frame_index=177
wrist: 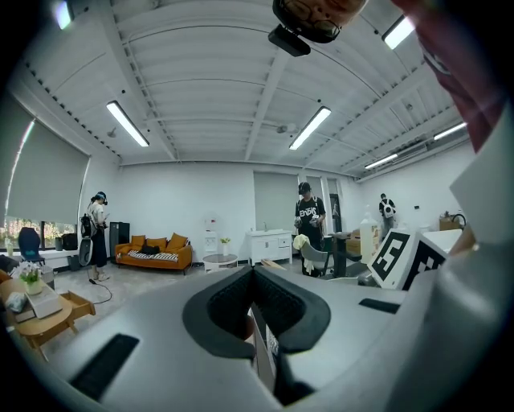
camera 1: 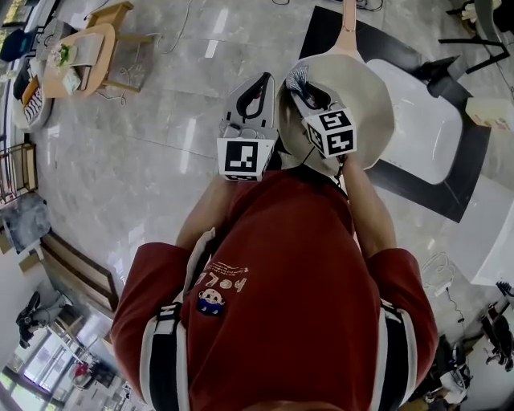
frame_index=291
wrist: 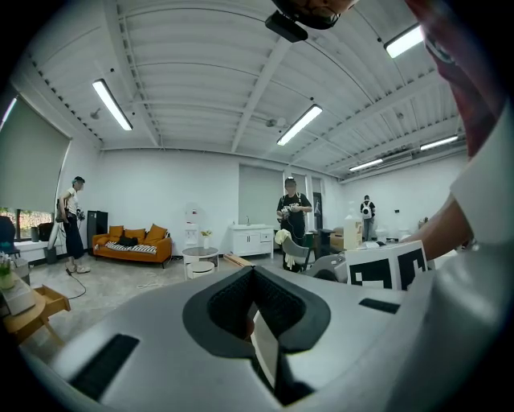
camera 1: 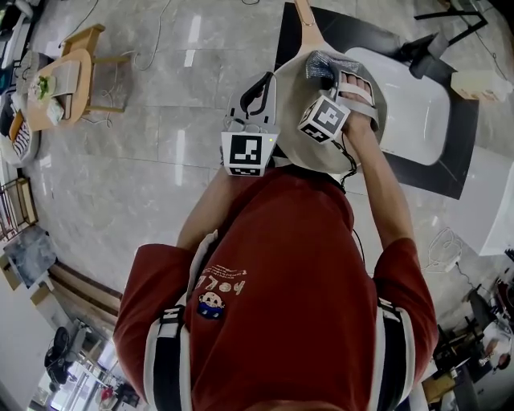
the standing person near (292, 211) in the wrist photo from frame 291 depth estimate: 1.8 metres
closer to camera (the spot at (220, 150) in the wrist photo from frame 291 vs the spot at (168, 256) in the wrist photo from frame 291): The spot at (168, 256) in the wrist photo from frame 291
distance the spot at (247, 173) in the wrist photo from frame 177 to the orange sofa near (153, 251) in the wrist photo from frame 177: 3.0 metres
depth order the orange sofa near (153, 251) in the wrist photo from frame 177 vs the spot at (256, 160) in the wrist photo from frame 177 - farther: The spot at (256, 160) in the wrist photo from frame 177
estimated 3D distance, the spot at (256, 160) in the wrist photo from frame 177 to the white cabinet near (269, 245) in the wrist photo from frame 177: 2.2 metres
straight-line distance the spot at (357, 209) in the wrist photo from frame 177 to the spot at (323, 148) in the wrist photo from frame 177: 3.3 metres
